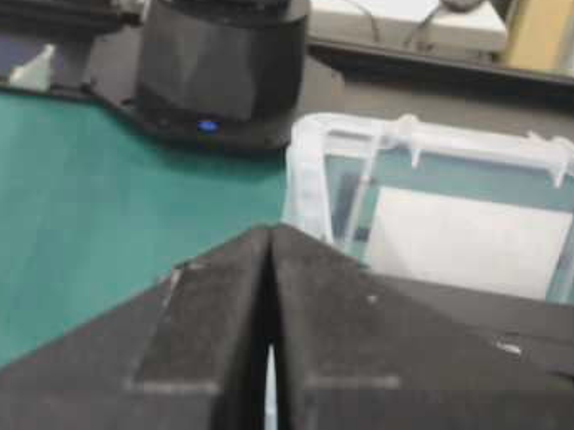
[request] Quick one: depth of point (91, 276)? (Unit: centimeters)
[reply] about 58.6 cm
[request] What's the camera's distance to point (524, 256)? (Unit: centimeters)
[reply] about 53.2 cm
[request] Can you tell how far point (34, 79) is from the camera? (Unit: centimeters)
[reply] about 79.3 cm
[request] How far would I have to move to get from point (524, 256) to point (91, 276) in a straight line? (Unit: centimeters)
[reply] about 22.8 cm
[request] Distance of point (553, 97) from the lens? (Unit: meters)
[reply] about 0.950 m
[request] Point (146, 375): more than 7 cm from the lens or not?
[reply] yes
